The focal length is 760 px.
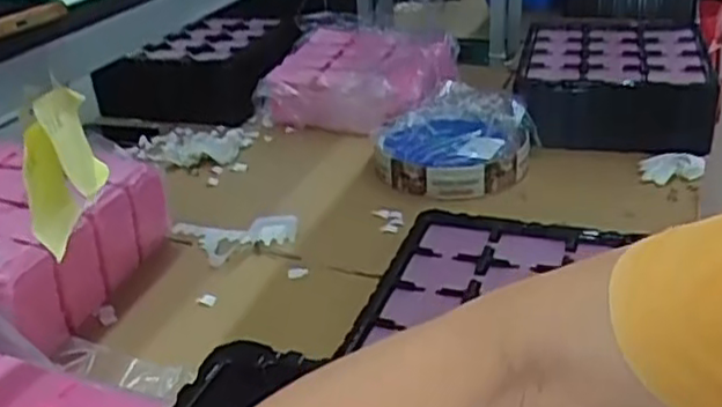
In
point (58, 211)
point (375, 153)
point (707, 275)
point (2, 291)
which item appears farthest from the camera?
point (375, 153)

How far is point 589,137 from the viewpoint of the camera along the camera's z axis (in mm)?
1089

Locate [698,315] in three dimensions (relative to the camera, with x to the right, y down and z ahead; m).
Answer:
(0.114, 0.038, 0.259)

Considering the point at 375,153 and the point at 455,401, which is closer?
the point at 455,401

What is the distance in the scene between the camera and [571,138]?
1089mm

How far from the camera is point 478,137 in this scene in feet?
3.537

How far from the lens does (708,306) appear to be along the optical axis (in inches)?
10.08

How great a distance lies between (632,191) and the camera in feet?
3.586

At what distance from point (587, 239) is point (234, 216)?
1.596 feet

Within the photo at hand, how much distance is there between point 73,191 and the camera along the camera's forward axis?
44.7 cm

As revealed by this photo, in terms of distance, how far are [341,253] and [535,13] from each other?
399 millimetres

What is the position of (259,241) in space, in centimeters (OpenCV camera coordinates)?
(-13.2, 4.9, 99.6)

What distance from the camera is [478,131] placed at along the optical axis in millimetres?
1076

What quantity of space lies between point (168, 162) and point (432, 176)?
0.384m

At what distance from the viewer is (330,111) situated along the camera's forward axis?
3.586 ft

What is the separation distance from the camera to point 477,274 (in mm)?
925

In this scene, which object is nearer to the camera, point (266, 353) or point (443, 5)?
point (266, 353)

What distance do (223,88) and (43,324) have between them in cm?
43.0

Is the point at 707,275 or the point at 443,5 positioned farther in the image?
the point at 443,5

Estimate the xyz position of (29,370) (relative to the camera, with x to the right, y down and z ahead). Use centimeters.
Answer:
(-28.1, 14.2, 64.7)

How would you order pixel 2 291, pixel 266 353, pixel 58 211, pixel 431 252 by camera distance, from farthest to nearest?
pixel 431 252, pixel 2 291, pixel 266 353, pixel 58 211

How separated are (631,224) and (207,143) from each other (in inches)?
24.46

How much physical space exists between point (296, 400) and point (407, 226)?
0.707m
